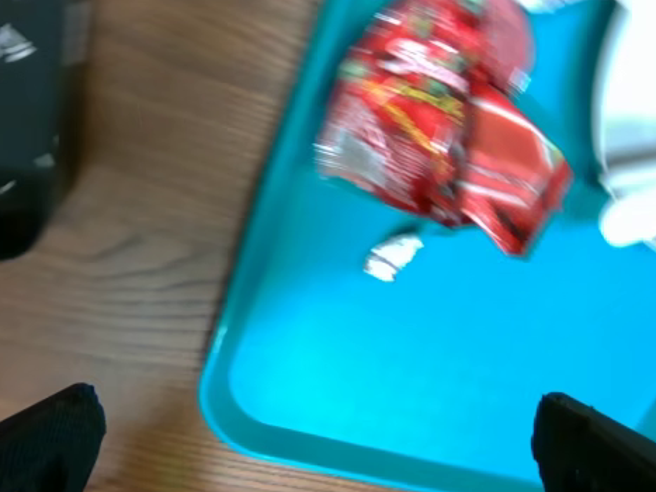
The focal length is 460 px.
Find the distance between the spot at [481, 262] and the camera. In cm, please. 25.0 cm
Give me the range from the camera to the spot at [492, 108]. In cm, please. 19.7 cm
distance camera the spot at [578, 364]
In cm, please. 28.5 cm
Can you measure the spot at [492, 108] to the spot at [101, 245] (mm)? 195 mm
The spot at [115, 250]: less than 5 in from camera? No
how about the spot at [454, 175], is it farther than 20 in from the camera No
